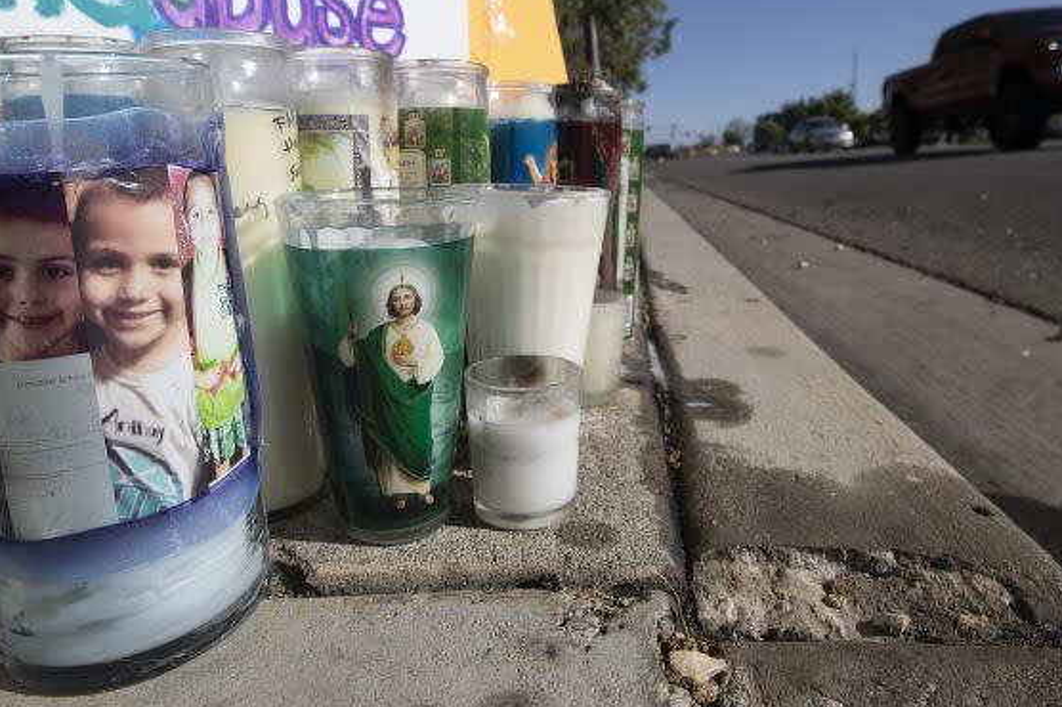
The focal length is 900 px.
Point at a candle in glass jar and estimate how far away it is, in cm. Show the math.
Location: (524, 440)
Endpoints: (524, 358), (524, 528)
Apparent size = 528 - 358 = 170 px
Physical size ~ 7.0 cm
Depth = focal length * physical size / apparent size = 900 * 7.0 / 170 = 37.1 cm
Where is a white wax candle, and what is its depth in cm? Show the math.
Location: (274, 300)
Endpoints: (251, 109), (297, 499)
Apparent size = sqrt((297 - 251)**2 + (499 - 109)**2) = 393 px
Physical size ~ 15.7 cm
Depth = focal length * physical size / apparent size = 900 * 15.7 / 393 = 36.0 cm
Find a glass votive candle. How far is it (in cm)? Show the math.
Location: (86, 350)
Endpoints: (29, 58), (138, 677)
Apparent size = sqrt((138 - 29)**2 + (677 - 58)**2) = 629 px
Physical size ~ 19.3 cm
Depth = focal length * physical size / apparent size = 900 * 19.3 / 629 = 27.6 cm
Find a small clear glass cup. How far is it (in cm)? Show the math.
Location: (386, 344)
Endpoints: (375, 192), (398, 539)
Apparent size = sqrt((398 - 375)**2 + (539 - 192)**2) = 348 px
Physical size ~ 13.3 cm
Depth = focal length * physical size / apparent size = 900 * 13.3 / 348 = 34.4 cm
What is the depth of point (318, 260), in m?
0.33
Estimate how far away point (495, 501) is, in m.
0.38
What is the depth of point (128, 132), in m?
0.28
